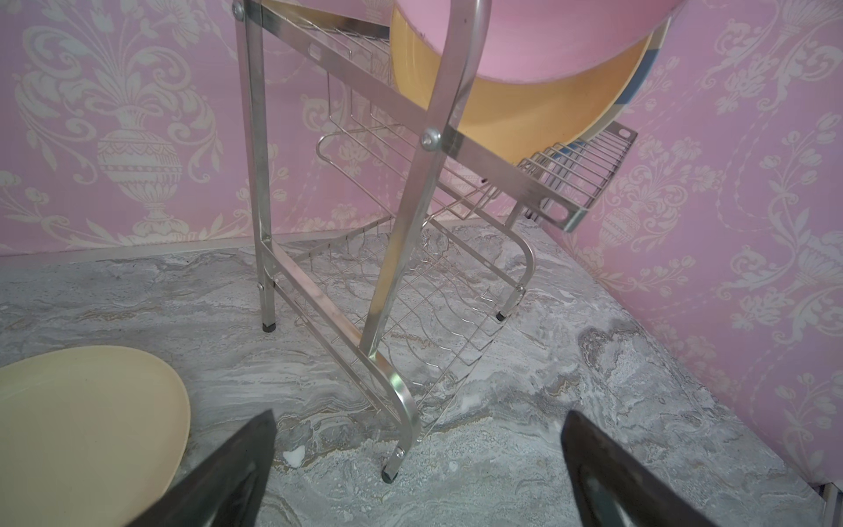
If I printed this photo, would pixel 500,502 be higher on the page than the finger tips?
No.
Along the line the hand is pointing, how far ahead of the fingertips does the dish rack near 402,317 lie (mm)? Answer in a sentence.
Measured along the approach axis, the fingertips are short of the dish rack near 402,317 by 328 mm.
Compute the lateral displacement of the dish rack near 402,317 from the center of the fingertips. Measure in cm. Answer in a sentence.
The horizontal offset in the image from the tool tip to the dish rack near 402,317 is 2.1 cm to the left.
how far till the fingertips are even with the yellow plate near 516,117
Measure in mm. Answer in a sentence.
The along-axis distance from the fingertips to the yellow plate near 516,117 works out to 219 mm.
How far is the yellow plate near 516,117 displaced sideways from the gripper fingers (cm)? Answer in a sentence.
Lining my fingers up with the yellow plate near 516,117 takes a sideways move of 8.9 cm to the right.
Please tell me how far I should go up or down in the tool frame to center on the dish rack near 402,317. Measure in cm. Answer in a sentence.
The up/down offset of the dish rack near 402,317 from the tool axis, in the end effector's frame, is 20.7 cm down.
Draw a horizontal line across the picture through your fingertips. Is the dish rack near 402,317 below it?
No.
